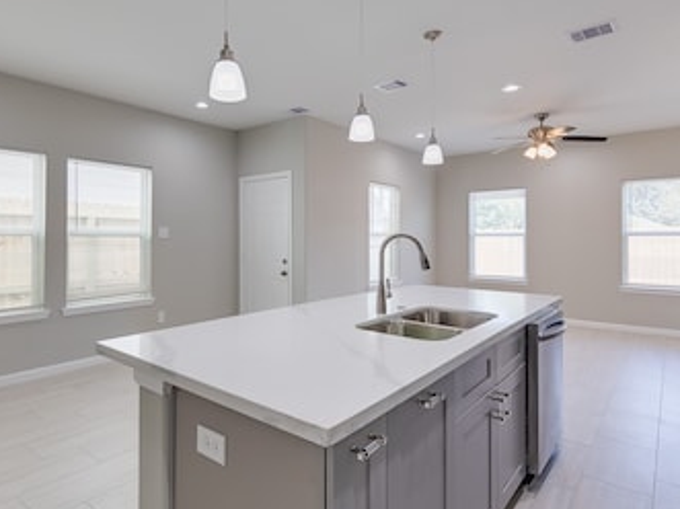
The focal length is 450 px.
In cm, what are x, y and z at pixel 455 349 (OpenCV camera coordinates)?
(37, 32, 165)

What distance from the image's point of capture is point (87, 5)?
8.37ft

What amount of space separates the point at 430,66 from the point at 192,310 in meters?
3.71

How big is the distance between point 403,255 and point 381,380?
20.0ft

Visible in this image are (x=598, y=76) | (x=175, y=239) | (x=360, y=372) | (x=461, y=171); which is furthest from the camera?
(x=461, y=171)

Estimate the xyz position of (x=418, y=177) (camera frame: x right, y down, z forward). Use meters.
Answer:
(1.17, -1.28, 7.51)

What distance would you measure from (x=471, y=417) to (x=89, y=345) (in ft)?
12.7

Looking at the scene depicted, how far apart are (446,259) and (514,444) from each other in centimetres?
588

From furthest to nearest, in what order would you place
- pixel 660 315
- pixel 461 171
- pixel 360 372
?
pixel 461 171
pixel 660 315
pixel 360 372

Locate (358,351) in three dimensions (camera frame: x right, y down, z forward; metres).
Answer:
(0.04, 0.33, 1.61)

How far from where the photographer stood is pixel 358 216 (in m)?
6.17

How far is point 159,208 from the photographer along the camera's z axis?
4.90 metres

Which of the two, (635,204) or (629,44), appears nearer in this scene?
(629,44)

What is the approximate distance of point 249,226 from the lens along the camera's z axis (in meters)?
5.75

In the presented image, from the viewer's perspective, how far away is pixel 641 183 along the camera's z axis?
21.3 feet

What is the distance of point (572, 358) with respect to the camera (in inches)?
203

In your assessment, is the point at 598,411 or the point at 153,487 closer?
the point at 153,487

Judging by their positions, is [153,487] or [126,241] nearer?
[153,487]

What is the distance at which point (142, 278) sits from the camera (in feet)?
15.8

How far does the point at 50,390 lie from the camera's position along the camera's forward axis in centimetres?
361

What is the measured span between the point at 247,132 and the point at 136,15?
303cm

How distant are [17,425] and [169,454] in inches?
92.1

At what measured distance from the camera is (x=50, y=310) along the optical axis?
3.94 meters
